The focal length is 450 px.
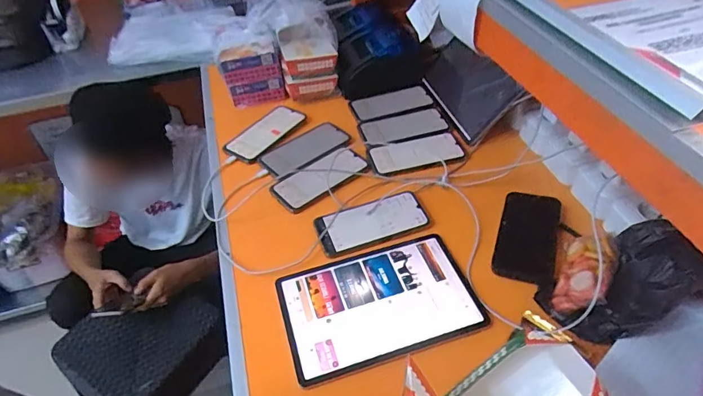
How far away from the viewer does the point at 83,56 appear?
117.3cm

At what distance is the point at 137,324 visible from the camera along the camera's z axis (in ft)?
3.333

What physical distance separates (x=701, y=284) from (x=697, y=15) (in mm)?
278

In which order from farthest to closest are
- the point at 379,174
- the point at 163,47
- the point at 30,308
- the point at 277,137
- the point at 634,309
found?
1. the point at 30,308
2. the point at 163,47
3. the point at 277,137
4. the point at 379,174
5. the point at 634,309

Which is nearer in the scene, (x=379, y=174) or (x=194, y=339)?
(x=379, y=174)

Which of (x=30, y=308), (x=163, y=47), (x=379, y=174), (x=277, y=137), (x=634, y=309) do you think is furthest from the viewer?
(x=30, y=308)

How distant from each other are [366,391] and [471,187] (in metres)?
0.373

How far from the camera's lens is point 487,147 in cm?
83.2

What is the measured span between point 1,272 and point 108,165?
0.709 meters

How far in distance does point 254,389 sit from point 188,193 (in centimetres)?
79.9

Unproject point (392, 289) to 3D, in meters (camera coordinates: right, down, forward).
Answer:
(0.056, 0.126, 0.624)

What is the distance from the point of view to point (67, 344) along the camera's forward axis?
3.223ft

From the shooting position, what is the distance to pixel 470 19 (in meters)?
0.580

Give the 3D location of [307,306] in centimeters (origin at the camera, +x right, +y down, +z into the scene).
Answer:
(-5.9, 14.6, 61.1)

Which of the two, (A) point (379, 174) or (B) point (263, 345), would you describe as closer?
(B) point (263, 345)

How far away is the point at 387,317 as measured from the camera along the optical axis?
58.9cm

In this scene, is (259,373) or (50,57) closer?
(259,373)

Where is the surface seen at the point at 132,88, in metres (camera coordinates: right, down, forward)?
(-0.539, -0.270, 1.114)

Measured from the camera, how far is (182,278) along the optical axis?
1048 millimetres

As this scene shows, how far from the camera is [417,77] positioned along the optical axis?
95.8 centimetres

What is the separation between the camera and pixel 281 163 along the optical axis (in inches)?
32.53

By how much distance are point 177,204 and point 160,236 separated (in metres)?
0.147

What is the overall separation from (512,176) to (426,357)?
1.061ft
